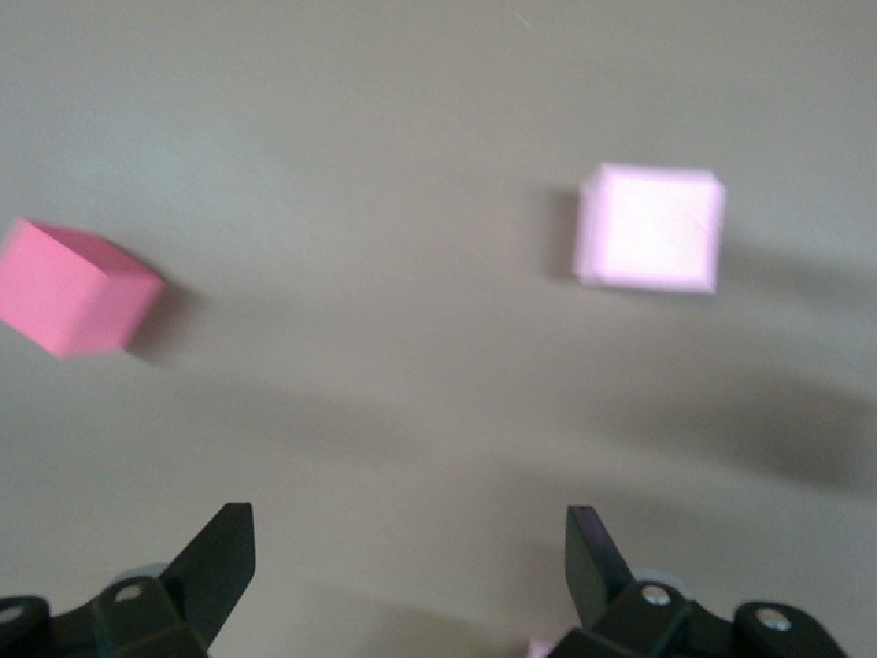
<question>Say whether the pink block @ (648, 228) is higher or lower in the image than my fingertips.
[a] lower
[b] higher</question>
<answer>[b] higher</answer>
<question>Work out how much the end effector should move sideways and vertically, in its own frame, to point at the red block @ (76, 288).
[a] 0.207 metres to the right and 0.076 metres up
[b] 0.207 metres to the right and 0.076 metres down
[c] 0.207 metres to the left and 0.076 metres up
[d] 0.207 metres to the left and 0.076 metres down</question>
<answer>[c] 0.207 metres to the left and 0.076 metres up</answer>
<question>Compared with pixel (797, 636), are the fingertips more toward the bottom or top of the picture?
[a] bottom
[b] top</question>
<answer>[b] top</answer>
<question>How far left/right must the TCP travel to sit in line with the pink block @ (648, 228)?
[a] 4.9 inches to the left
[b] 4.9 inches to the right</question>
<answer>[b] 4.9 inches to the right</answer>
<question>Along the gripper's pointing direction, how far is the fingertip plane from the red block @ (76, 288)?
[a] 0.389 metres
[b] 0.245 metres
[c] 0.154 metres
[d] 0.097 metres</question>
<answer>[c] 0.154 metres</answer>
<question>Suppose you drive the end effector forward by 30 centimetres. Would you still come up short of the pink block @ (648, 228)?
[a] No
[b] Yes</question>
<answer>[a] No</answer>
